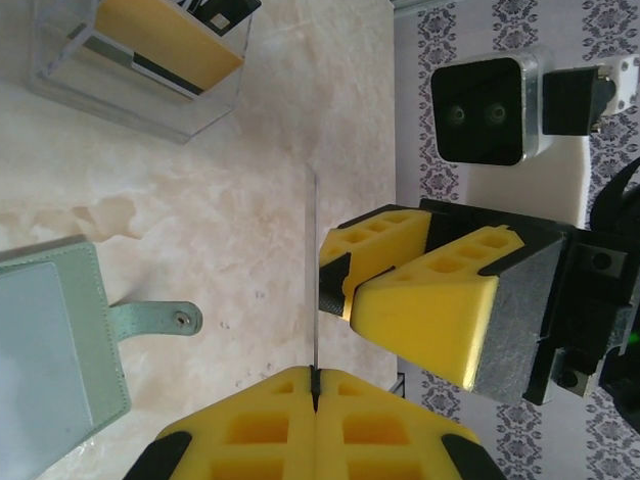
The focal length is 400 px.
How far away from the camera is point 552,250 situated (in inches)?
5.02

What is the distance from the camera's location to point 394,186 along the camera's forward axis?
0.750 metres

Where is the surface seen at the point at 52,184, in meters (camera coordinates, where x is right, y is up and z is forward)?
(-0.137, 0.029, 0.203)

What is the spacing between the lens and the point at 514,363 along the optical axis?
12.8 cm

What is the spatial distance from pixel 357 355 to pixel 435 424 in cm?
52.8

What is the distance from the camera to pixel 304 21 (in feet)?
1.463

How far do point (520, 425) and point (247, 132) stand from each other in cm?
65.7

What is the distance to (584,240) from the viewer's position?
150mm

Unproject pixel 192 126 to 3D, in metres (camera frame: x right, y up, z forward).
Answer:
(-0.093, 0.083, 0.292)

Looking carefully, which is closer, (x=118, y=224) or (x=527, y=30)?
(x=118, y=224)

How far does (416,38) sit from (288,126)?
0.511 meters

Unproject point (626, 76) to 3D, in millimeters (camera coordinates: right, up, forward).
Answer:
(113, 61, 149)

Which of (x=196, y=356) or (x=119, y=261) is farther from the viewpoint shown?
(x=196, y=356)

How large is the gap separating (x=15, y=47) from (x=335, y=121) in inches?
14.71

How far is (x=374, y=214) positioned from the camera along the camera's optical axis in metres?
0.174

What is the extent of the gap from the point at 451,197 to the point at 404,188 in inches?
3.56

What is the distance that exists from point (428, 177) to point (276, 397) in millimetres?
738

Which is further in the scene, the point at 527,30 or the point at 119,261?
the point at 527,30

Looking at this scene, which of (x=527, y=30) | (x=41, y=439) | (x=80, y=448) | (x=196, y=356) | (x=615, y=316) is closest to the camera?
(x=615, y=316)

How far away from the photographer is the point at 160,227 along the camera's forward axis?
0.867 feet

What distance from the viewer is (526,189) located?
17.0 centimetres

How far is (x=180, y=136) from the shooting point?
0.922ft

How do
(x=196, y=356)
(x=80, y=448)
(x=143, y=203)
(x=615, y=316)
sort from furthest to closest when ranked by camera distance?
(x=196, y=356)
(x=143, y=203)
(x=80, y=448)
(x=615, y=316)
